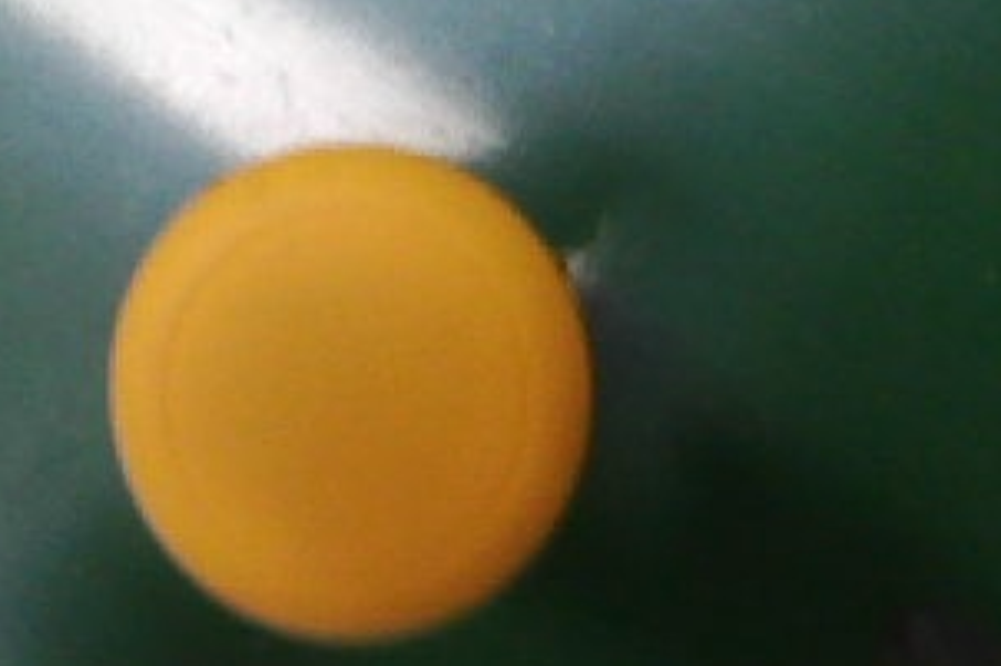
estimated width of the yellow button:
4 cm
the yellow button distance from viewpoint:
13 cm
